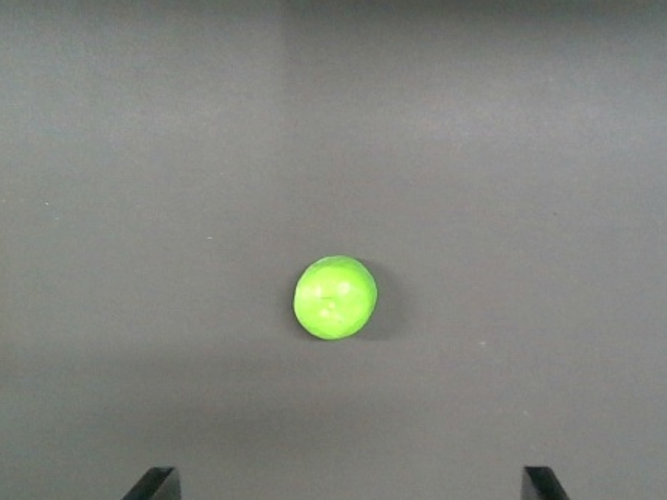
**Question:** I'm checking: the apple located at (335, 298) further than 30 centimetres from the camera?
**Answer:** Yes.

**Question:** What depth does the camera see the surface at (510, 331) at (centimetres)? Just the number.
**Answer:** 57.0

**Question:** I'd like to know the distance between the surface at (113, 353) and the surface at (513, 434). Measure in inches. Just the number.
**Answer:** 16.6

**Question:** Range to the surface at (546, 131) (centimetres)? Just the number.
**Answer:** 54.5

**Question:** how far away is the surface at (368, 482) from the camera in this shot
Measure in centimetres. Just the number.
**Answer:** 60.2

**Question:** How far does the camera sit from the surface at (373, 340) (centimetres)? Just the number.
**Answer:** 58.5

